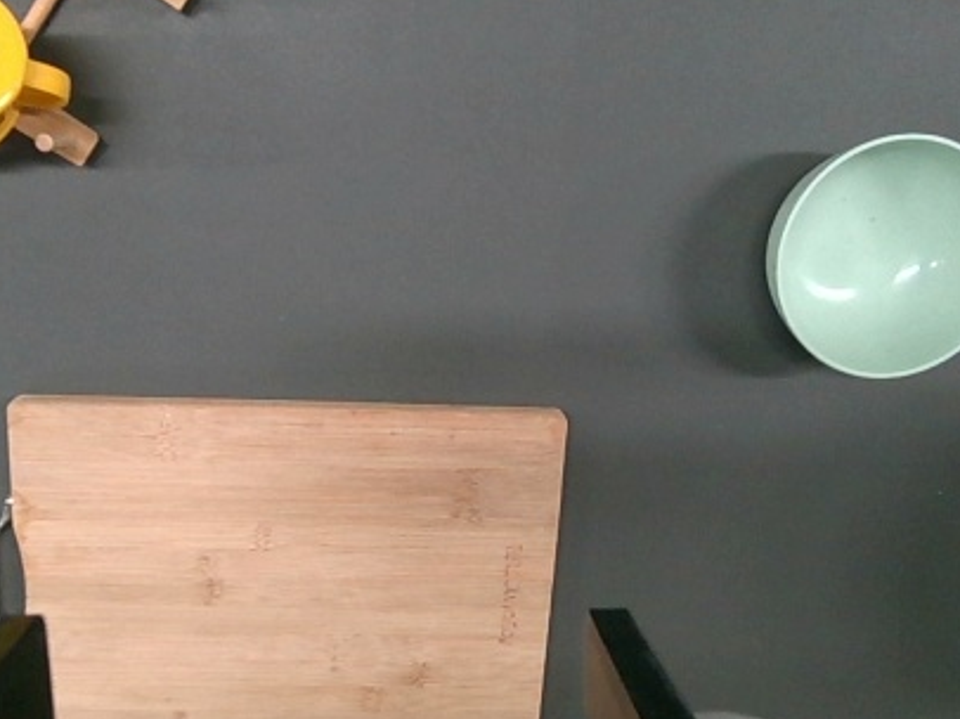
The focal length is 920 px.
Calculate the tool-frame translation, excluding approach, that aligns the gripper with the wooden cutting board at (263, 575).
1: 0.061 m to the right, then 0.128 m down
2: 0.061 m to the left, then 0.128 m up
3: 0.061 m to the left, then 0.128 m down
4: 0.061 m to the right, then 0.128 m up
3
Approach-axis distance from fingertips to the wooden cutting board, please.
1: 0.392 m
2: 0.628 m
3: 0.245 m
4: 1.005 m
1
